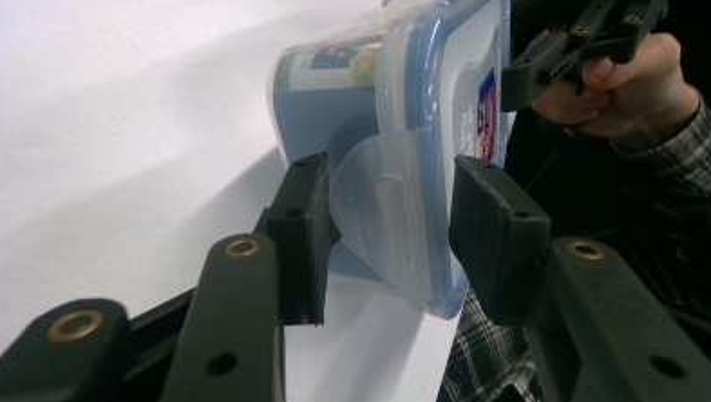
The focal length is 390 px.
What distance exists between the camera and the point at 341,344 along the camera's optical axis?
0.135 m

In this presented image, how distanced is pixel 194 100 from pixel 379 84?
7.9 centimetres

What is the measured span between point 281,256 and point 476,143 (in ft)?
0.337

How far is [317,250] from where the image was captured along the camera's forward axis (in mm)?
86

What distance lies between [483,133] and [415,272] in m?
0.074

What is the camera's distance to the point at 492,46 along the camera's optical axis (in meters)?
0.157

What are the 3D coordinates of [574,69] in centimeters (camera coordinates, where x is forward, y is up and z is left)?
(23.5, 8.0, -13.4)

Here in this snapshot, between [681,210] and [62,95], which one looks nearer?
[62,95]

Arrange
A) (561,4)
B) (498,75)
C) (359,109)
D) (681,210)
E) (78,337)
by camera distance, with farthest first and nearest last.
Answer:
(681,210)
(561,4)
(498,75)
(359,109)
(78,337)

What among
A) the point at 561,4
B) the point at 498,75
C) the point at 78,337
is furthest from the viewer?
the point at 561,4

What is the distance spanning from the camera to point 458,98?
0.413 feet

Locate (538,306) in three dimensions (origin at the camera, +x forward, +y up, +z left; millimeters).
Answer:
(78, -21, -37)

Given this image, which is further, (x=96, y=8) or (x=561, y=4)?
(x=561, y=4)

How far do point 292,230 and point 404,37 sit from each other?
2.11 inches

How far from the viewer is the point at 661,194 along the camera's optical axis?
312 mm

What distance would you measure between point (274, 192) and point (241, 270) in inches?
3.24

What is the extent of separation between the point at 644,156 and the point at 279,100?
0.288m

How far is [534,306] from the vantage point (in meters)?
0.079

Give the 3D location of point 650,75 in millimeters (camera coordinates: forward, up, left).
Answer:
(219, 72, -170)

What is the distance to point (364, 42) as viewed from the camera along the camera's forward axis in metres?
0.108

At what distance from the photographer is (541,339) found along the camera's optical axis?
76 millimetres

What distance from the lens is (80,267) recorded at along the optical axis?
0.324ft

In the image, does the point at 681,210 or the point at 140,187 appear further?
the point at 681,210
